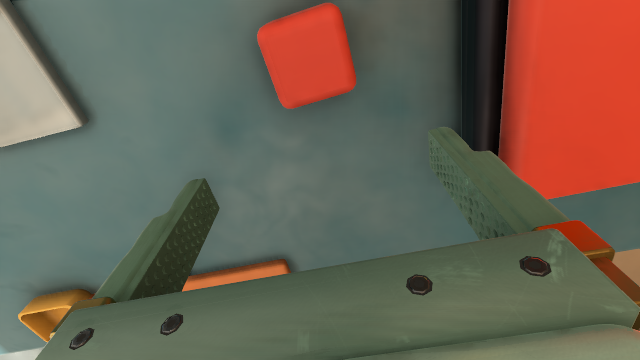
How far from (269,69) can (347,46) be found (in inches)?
1.30

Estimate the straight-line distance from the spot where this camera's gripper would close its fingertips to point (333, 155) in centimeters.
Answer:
3.3

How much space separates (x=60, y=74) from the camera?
15.7cm

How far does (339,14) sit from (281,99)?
40mm

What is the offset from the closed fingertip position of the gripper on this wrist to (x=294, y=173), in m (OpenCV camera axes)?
(-0.014, 0.000, 0.036)

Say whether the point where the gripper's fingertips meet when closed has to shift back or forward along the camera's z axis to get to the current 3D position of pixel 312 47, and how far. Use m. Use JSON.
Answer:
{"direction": "back", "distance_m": 0.033}

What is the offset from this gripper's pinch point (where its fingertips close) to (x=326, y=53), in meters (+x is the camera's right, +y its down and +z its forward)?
(0.004, -0.046, -0.032)

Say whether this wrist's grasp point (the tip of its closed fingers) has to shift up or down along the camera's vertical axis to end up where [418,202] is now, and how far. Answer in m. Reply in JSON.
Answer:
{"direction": "down", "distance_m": 0.019}

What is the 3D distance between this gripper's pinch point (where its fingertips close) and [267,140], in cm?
4.2

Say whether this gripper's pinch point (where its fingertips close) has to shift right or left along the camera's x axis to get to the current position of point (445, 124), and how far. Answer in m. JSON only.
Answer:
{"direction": "right", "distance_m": 0.073}

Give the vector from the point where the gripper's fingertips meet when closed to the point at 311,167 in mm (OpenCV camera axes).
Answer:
(-4, -4, 34)

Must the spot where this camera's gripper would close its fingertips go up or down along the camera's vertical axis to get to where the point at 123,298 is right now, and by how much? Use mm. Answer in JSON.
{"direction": "down", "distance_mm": 40}

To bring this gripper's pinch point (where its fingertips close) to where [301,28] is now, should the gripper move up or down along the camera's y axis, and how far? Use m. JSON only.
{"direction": "up", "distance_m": 0.054}

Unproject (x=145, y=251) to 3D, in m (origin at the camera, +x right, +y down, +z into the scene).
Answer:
(-0.062, 0.026, 0.108)

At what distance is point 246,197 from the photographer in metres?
0.198

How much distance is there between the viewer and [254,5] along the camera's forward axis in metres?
0.142

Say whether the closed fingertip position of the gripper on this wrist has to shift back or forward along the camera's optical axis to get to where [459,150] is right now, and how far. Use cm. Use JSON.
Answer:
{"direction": "back", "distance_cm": 3.4}

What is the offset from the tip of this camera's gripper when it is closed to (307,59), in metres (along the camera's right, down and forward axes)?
(-0.003, -0.044, -0.031)

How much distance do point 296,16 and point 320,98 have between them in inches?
1.28

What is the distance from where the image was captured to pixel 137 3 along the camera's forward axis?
0.463 feet
